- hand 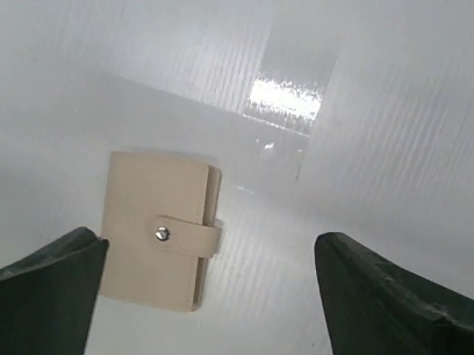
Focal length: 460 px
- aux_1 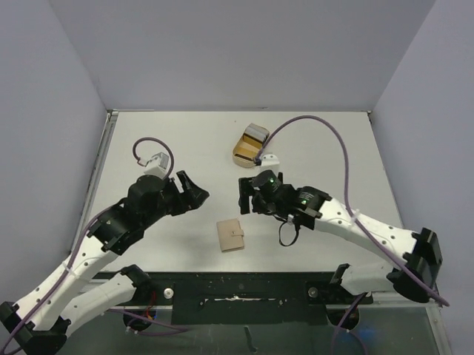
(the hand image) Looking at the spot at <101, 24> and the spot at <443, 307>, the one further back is the spot at <101, 24>.
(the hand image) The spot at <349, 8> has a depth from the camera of 0.299 m.
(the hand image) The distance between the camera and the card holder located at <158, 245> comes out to 0.308 m.
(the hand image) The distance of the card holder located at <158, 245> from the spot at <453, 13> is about 0.241 m.
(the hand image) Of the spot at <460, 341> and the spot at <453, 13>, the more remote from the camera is the spot at <453, 13>.
